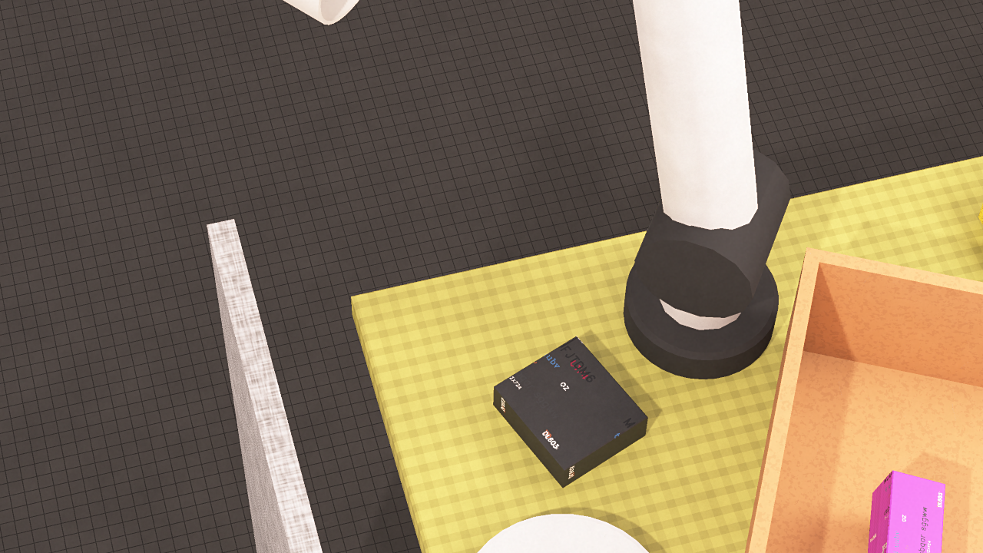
Operator: distance camera the box near column 570, row 411
Robot: approximately 1.64 meters
Operator: distance camera point column 881, row 299
Robot: approximately 1.63 meters
Operator: distance camera point column 909, row 90
Robot: approximately 2.88 meters
Operator: distance camera point column 278, row 101
Robot: approximately 2.85 meters
Operator: distance camera point column 95, row 96
Robot: approximately 2.85 meters
Operator: distance camera point column 956, row 492
Robot: approximately 1.64 meters
Operator: Is it the case that point column 347, row 334 lies farther from the camera than point column 701, row 109? (yes/no)
Robot: yes
Operator: Distance of the box near column 570, row 411 relative to point column 956, row 492?
Robot: approximately 0.29 meters
